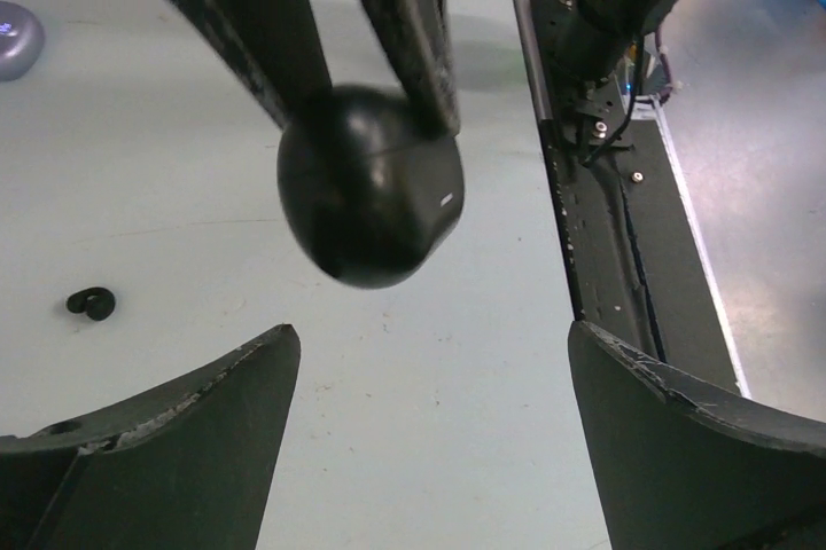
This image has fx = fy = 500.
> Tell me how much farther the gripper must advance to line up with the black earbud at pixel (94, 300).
0.11m.
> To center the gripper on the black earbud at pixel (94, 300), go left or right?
Left.
